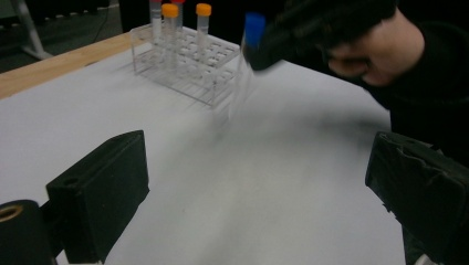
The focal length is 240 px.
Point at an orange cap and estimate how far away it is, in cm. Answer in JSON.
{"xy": [200, 12], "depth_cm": 34.5}
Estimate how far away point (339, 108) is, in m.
0.425
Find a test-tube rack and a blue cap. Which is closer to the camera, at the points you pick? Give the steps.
Test-tube rack: pixel (200, 77), depth ≈ 35.4 cm
Blue cap: pixel (254, 24), depth ≈ 19.4 cm
Compare the depths: 19.4 < 35.4
Closer to the camera: blue cap
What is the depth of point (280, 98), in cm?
41.9
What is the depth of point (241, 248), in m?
0.217
